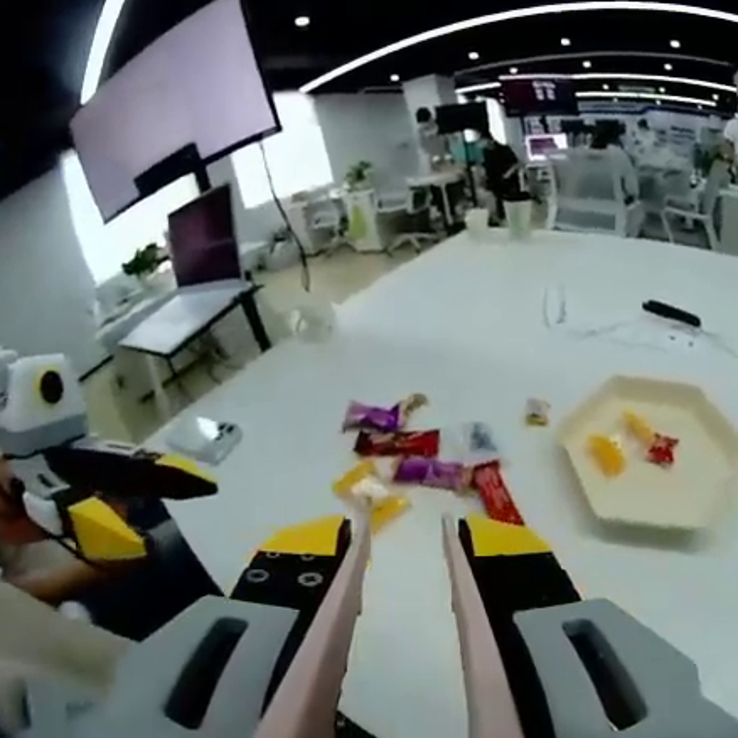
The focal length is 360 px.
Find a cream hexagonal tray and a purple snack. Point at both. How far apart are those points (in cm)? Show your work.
Cream hexagonal tray: pixel (686, 496), depth ≈ 23.6 cm
Purple snack: pixel (363, 417), depth ≈ 42.6 cm
Difference in the image plane ≈ 31.8 cm
Depth difference = 42.6 − 23.6 = 19.0 cm
Total distance = √(difference in the image plane² + depth difference²) = √(31.8² + 19.0²) = 37.0 cm
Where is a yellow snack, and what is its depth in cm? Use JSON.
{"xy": [604, 449], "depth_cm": 30.2}
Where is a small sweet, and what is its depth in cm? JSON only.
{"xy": [435, 474], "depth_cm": 33.5}
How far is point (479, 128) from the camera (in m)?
3.201
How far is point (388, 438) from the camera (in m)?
0.392
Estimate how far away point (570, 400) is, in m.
0.398
